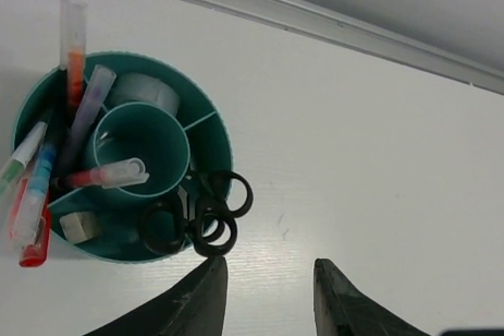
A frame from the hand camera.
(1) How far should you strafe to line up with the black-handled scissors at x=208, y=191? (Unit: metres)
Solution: It comes to 0.051 m left.
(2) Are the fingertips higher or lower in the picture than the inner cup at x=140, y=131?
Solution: In the picture, the fingertips appear lower than the inner cup at x=140, y=131.
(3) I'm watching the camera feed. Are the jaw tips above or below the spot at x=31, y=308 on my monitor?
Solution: In the image, the jaw tips are above the spot at x=31, y=308.
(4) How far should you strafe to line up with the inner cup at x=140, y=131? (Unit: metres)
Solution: It comes to 0.101 m left.
